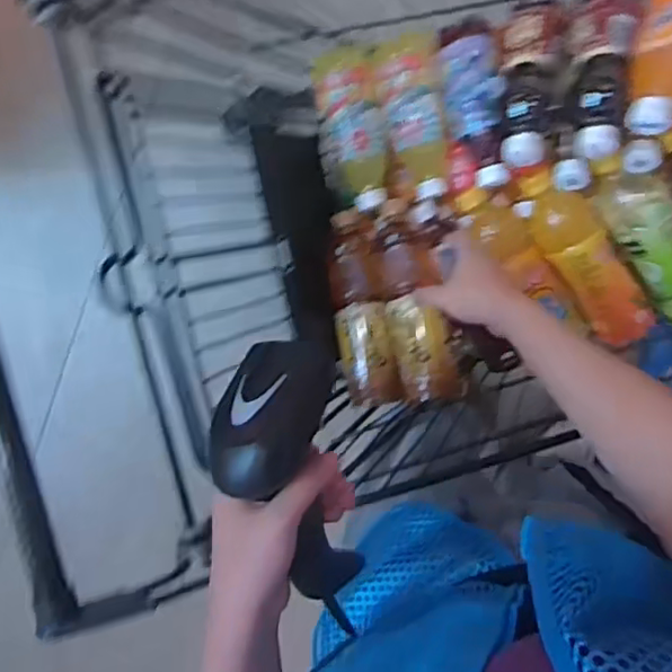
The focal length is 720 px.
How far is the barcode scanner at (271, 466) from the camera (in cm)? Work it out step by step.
Edge pixels: (304, 341), (349, 636)
Actual size ≈ 18.9 cm
Size in pixels = √((349 - 304)² + (636 - 341)²) = 298 px
Depth = focal length · actual size / size in pixels = 720 · 18.9 / 298 = 45.7 cm
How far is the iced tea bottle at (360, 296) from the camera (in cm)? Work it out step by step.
Edge pixels: (336, 214), (379, 405)
Actual size ≈ 21.3 cm
Size in pixels = √((379 - 336)² + (405 - 214)²) = 196 px
Depth = focal length · actual size / size in pixels = 720 · 21.3 / 196 = 78.2 cm
